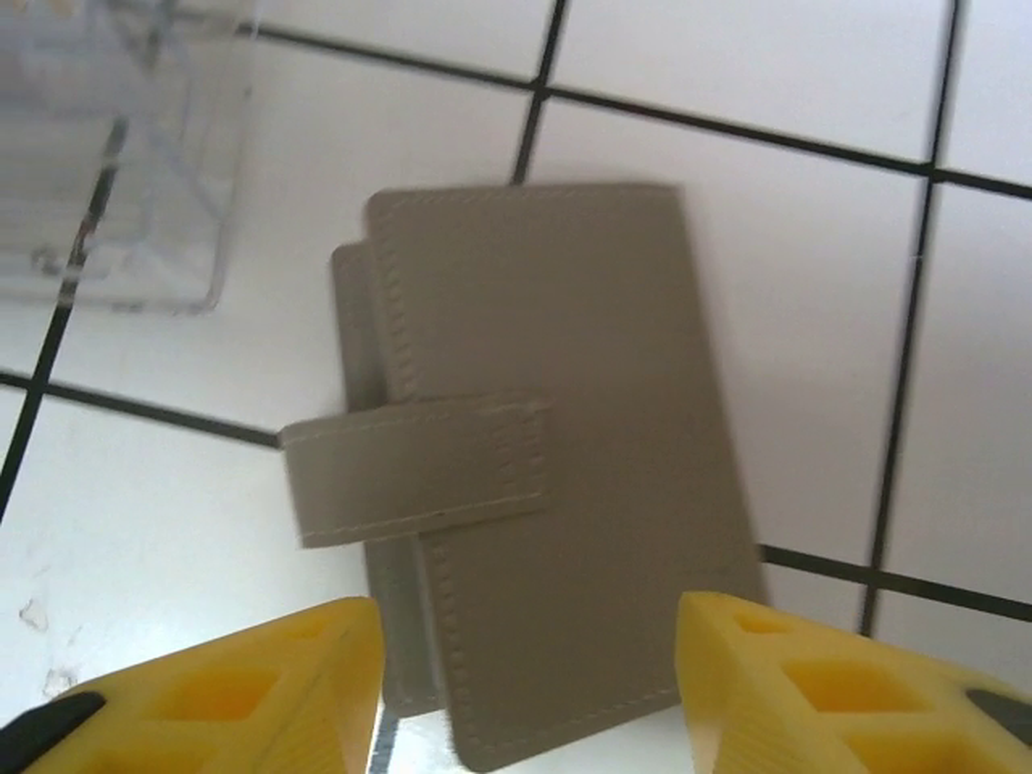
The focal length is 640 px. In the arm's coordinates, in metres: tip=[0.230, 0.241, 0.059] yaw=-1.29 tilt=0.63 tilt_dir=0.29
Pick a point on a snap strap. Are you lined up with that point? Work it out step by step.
Snap strap: pixel (418, 470)
Going straight down, the gripper lands at: (529, 604)
Error right in the picture ≈ -0.018 m
Error up in the picture ≈ 0.024 m
Picture right, in the arm's axes = (cos(yaw), sin(yaw)) = (cos(-1.29), sin(-1.29)) = (0.277, -0.961)
Picture up, in the arm's axes = (-sin(yaw), cos(yaw)) = (0.961, 0.277)
Move = error right × picture right + error up × picture up = -0.018 × (0.277, -0.961) + 0.024 × (0.961, 0.277) = (0.018, 0.024) m
Target = tip + move = (0.230, 0.241) + (0.018, 0.024) = (0.248, 0.265) m
Length of the move = √(0.018² + 0.024²) = 0.030 m
Lined up (within 0.02 m)? 0.030 ≥ 0.02, so no
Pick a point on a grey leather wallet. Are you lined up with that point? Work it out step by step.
Grey leather wallet: pixel (550, 324)
Going straight down, the gripper lands at: (529, 604)
Error right in the picture ≈ 0.005 m
Error up in the picture ≈ 0.054 m
Picture right, in the arm's axes = (cos(yaw), sin(yaw)) = (cos(-1.29), sin(-1.29)) = (0.277, -0.961)
Picture up, in the arm's axes = (-sin(yaw), cos(yaw)) = (0.961, 0.277)
Move = error right × picture right + error up × picture up = 0.005 × (0.277, -0.961) + 0.054 × (0.961, 0.277) = (0.053, 0.010) m
Target = tip + move = (0.230, 0.241) + (0.053, 0.010) = (0.283, 0.251) m
Length of the move = √(0.053² + 0.010²) = 0.054 m
Lined up (within 0.02 m)? 0.054 ≥ 0.02, so no
